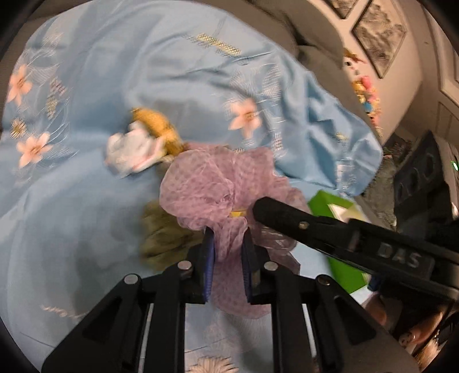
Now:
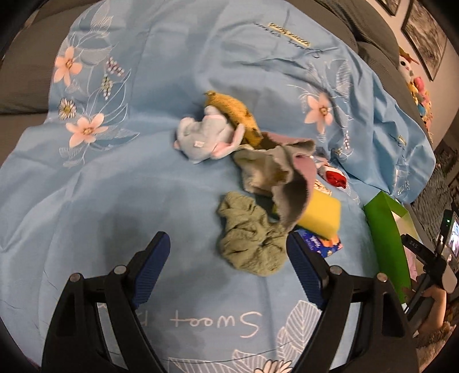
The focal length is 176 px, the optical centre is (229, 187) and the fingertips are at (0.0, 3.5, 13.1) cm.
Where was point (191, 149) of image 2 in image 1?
[116, 165]
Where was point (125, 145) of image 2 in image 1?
[65, 163]
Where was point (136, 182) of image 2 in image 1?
[73, 198]
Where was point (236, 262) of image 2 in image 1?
[154, 265]
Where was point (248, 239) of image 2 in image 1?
[163, 244]
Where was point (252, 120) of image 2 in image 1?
[173, 132]
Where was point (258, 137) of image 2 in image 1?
[178, 148]
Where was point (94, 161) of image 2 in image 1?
[39, 181]
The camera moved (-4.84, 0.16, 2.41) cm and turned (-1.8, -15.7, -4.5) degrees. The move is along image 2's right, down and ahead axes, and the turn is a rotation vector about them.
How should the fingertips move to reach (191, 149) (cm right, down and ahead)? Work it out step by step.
Same point in image 1: (116, 165)
Lens distortion: too large to triangulate
Estimated depth ≈ 25.3 cm
Right of the camera ≈ -5.7 cm
Down from the camera ≈ -5.6 cm
From the fingertips = (right, down, depth) - fingertips = (-5.7, -5.6, 25.3) - (0.0, 3.5, 13.1) = (-5.7, -9.1, 12.2) cm
Between the fingers? no
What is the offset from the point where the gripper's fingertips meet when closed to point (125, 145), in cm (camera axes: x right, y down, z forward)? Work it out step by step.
Same point in image 1: (65, 163)
Lens distortion: too large to triangulate
Estimated depth ≈ 24.2 cm
Right of the camera ≈ -16.7 cm
Down from the camera ≈ -6.8 cm
From the fingertips = (right, down, depth) - fingertips = (-16.7, -6.8, 24.2) - (0.0, 3.5, 13.1) = (-16.7, -10.3, 11.1) cm
Between the fingers? no
